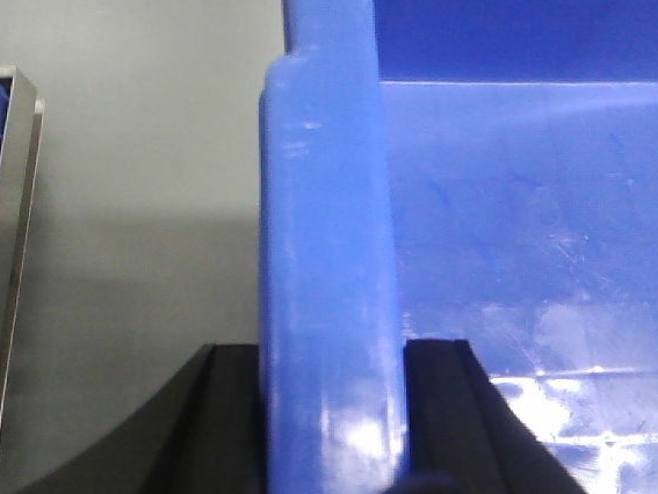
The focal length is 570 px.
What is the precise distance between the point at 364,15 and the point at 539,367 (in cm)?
21.1

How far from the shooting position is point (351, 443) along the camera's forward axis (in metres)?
0.082

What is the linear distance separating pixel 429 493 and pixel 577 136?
0.876 feet

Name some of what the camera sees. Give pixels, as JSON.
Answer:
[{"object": "steel rail", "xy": [7, 284]}]

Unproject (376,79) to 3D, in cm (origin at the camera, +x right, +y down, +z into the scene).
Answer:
(0.8, -2.9, 9.8)

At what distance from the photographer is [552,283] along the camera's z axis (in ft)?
0.916

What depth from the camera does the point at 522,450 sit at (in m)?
0.078

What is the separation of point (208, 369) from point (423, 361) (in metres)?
0.036

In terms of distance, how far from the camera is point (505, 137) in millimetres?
295

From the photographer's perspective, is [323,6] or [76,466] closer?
[76,466]

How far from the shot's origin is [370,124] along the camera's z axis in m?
0.094

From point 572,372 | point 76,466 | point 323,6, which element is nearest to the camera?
point 76,466

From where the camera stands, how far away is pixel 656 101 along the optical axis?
307 millimetres

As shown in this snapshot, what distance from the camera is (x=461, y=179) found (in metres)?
0.288

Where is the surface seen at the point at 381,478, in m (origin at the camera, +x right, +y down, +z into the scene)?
(0.007, 0.031, 0.081)

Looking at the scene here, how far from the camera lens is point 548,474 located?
0.073 m

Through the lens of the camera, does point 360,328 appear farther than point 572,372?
No
